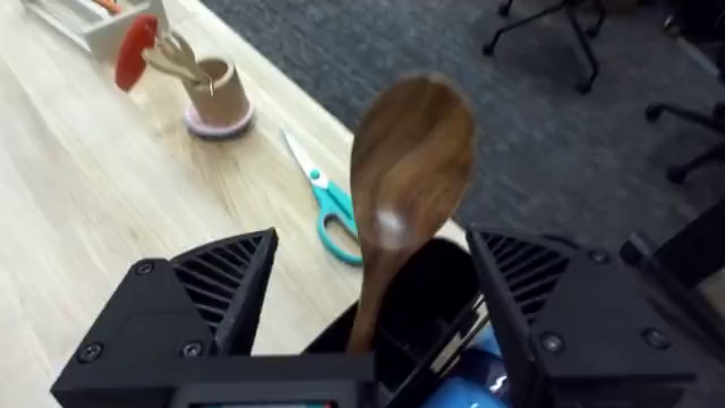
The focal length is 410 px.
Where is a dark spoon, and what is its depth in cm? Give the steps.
Location: (410, 147)
Endpoints: (354, 213), (452, 215)
Size in pixels = √((452 - 354)² + (215 - 213)²) = 98 px
Physical size ≈ 5.6 cm
Distance = focal length · physical size / size in pixels = 410 · 5.6 / 98 = 23.4 cm
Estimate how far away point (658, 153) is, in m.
1.85
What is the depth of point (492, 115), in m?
1.90
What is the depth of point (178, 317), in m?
0.13
